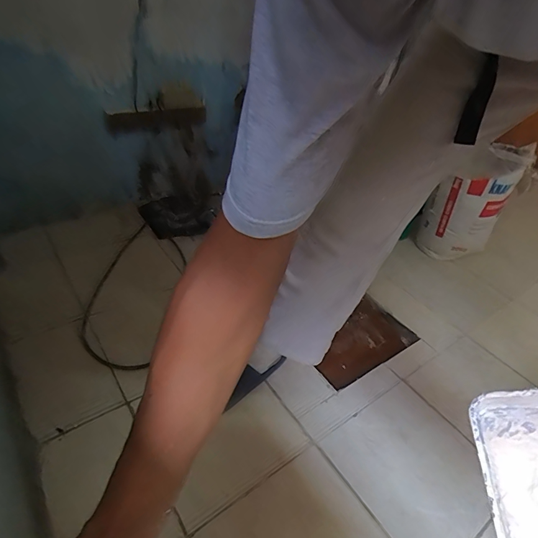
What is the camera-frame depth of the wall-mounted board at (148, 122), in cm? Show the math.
Opposite edges: (104, 124), (206, 117)
True span across the view ~ 36.9 cm
Span in the image = sqrt((206 - 104)**2 + (124 - 117)**2) = 102 px
Focal length ~ 370 px
Distance = focal length * true span / span in the image = 370 * 36.9 / 102 = 133.9 cm
